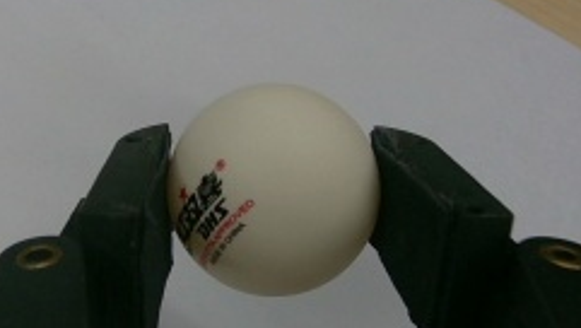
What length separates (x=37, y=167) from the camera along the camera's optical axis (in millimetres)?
173

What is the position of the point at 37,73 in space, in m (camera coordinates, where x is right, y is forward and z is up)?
(-0.097, 0.190, 0.035)

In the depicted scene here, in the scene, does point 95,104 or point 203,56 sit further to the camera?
point 203,56

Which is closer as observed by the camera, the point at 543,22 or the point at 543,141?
the point at 543,141

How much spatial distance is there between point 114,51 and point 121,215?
0.504 ft

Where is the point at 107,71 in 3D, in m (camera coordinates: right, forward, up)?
(-0.072, 0.199, 0.037)

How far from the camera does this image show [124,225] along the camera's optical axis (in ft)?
0.224

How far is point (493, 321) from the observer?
0.250 ft

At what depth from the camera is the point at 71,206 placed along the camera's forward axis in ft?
0.558

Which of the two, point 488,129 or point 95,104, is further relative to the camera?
point 488,129

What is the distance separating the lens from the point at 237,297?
0.561ft

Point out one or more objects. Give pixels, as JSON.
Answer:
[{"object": "white table tennis ball", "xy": [276, 189]}]

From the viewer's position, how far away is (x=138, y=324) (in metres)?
0.072

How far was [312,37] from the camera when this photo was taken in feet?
0.764

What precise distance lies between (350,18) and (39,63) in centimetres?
13.8

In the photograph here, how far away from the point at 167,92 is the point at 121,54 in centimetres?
2.6

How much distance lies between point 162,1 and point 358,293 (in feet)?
0.474

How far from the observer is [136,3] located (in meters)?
0.218
